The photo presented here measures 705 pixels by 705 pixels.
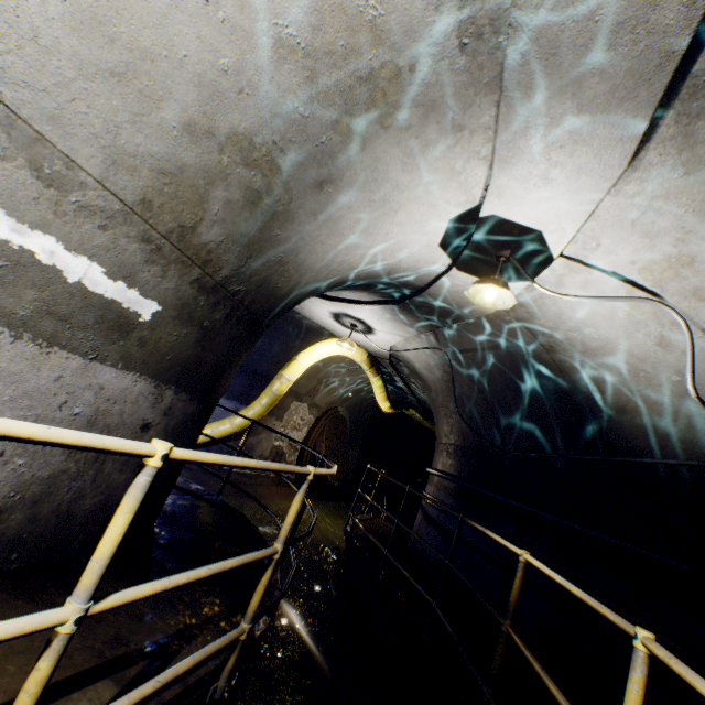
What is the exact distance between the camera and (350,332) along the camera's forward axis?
7.34 meters

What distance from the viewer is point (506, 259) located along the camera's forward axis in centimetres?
345

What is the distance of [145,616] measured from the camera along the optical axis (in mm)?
2258

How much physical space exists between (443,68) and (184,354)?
8.82 ft

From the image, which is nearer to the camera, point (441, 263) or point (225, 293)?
point (225, 293)

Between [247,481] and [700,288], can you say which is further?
[247,481]

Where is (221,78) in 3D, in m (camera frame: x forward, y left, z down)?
(1.97, 0.73, -1.53)

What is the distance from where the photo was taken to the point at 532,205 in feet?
9.27

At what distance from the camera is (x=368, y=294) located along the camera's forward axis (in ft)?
19.0

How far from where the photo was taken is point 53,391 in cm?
210

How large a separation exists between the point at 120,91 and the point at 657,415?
4.75 m

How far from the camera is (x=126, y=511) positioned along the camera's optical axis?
43.7 inches

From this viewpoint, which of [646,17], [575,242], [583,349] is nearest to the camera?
[646,17]

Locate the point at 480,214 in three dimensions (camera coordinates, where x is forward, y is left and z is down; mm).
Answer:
(3131, -1140, -1228)

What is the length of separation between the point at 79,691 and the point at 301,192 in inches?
124

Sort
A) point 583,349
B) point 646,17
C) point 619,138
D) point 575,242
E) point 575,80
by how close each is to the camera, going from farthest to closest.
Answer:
point 583,349, point 575,242, point 619,138, point 575,80, point 646,17

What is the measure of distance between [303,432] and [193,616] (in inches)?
362

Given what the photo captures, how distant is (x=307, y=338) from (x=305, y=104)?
713 cm

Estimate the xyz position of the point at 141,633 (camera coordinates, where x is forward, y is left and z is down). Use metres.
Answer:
(2.10, 1.26, 1.68)

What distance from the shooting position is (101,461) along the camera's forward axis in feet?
8.24

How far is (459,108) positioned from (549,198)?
0.97m

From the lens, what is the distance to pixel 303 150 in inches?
98.2

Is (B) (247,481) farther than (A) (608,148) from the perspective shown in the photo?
Yes
